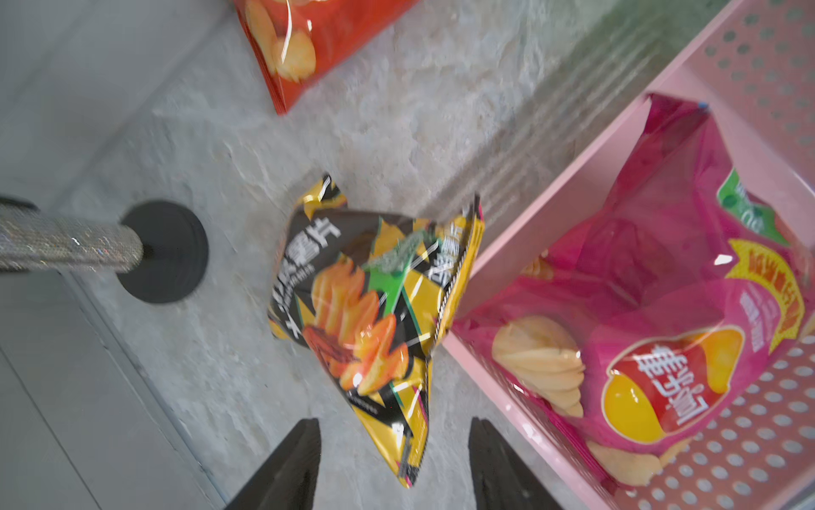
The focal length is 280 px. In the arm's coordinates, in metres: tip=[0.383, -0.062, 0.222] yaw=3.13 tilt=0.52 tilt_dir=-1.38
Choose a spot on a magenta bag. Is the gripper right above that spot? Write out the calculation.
Magenta bag: pixel (655, 310)
Spot straight below the gripper: (412, 362)
Offset right in the picture ≈ 0.148 m
Offset up in the picture ≈ 0.028 m
Picture right, in the arm's axes = (cos(yaw), sin(yaw)) = (cos(3.13), sin(3.13)) = (-1.000, 0.012)
Picture up, in the arm's axes = (-sin(yaw), cos(yaw)) = (-0.012, -1.000)
Move = offset right × picture right + offset up × picture up = 0.148 × (-1.000, 0.012) + 0.028 × (-0.012, -1.000) = (-0.148, -0.026) m
Target = tip + move = (0.383, -0.062) + (-0.148, -0.026) = (0.235, -0.088) m
Distance to move = √((-0.148)² + (-0.026)²) = 0.150 m
Lined up (within 0.02 m)? 0.150 ≥ 0.02, so no
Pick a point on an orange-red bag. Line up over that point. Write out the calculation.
Orange-red bag: pixel (304, 36)
Spot straight below the gripper: (412, 362)
Offset right in the picture ≈ -0.103 m
Offset up in the picture ≈ 0.256 m
Picture right, in the arm's axes = (cos(yaw), sin(yaw)) = (cos(3.13), sin(3.13)) = (-1.000, 0.012)
Picture up, in the arm's axes = (-sin(yaw), cos(yaw)) = (-0.012, -1.000)
Move = offset right × picture right + offset up × picture up = -0.103 × (-1.000, 0.012) + 0.256 × (-0.012, -1.000) = (0.100, -0.257) m
Target = tip + move = (0.383, -0.062) + (0.100, -0.257) = (0.483, -0.319) m
Distance to move = √(0.100² + (-0.257)²) = 0.276 m
Lined up before the move (within 0.02 m)? 0.276 ≥ 0.02, so no
